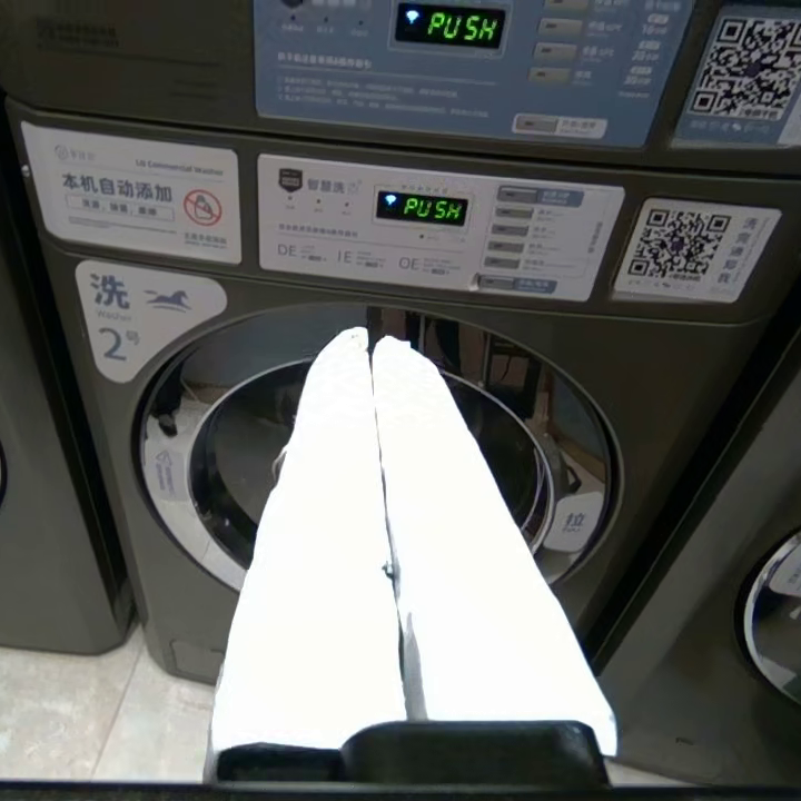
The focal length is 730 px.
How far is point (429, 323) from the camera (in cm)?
65.4
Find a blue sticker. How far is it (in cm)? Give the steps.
Position in the image: (527, 70)
Edge pixels: (256, 73), (668, 73)
Apparent size = 668 − 256 = 412 px
True size ≈ 27.9 cm
Depth = focal length × true size ÷ apparent size = 730 × 27.9 ÷ 412 = 49.4 cm
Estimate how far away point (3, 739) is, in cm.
117.9
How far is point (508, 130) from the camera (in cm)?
52.1
